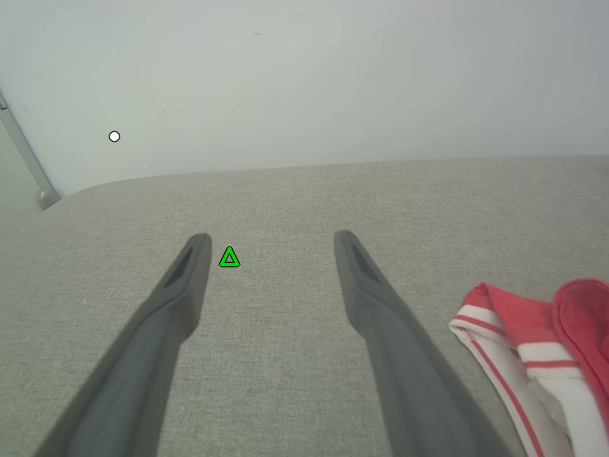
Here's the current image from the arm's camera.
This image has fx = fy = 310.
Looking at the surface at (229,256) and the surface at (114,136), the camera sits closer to the surface at (229,256).
